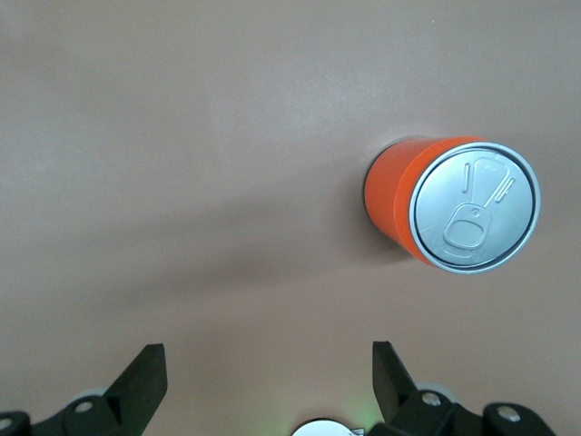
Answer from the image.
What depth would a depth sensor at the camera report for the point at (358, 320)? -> 68.0 cm
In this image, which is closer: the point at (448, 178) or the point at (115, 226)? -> The point at (448, 178)
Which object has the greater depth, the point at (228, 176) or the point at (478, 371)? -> The point at (478, 371)
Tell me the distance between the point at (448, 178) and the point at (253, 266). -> 37.2 cm
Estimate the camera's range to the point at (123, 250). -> 63.8 cm
